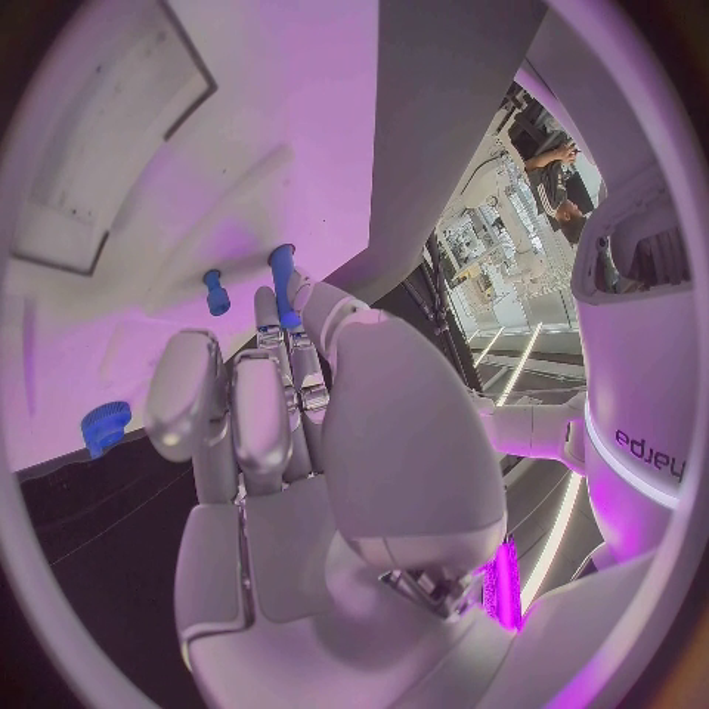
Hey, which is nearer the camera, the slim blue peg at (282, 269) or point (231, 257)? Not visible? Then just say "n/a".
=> point (231, 257)
